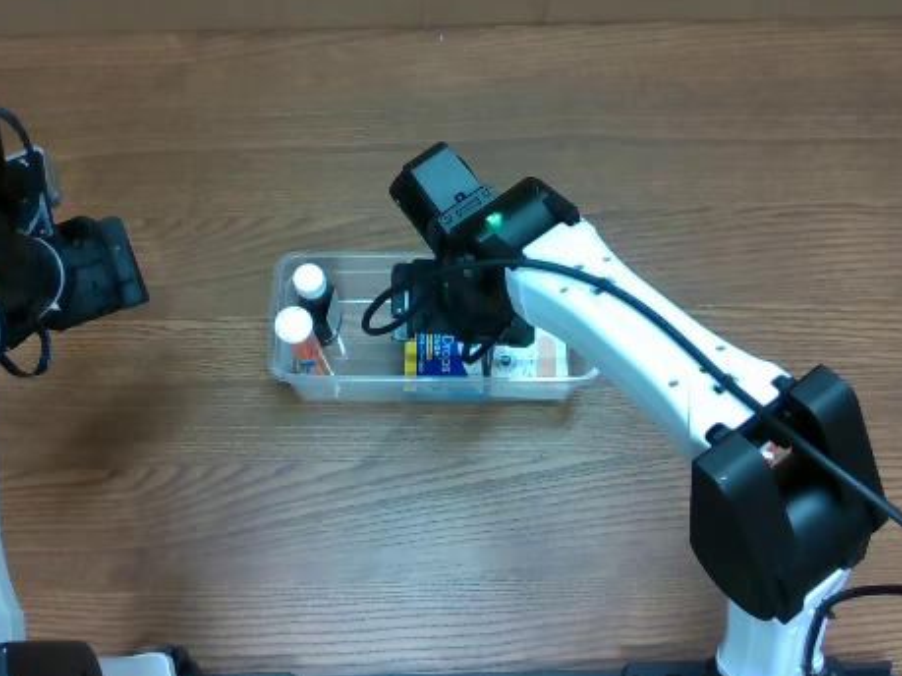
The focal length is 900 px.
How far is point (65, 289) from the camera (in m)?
0.613
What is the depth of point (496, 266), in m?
0.576
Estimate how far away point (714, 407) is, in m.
0.474
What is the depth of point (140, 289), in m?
0.644
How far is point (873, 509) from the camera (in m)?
0.493
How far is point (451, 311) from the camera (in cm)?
73.7
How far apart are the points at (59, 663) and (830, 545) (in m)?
0.403
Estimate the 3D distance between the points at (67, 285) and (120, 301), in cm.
4.1
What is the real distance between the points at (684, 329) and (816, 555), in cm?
14.0
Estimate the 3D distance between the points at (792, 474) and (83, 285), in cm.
47.4
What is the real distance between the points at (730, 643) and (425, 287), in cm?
36.1
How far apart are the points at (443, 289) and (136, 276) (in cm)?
24.1
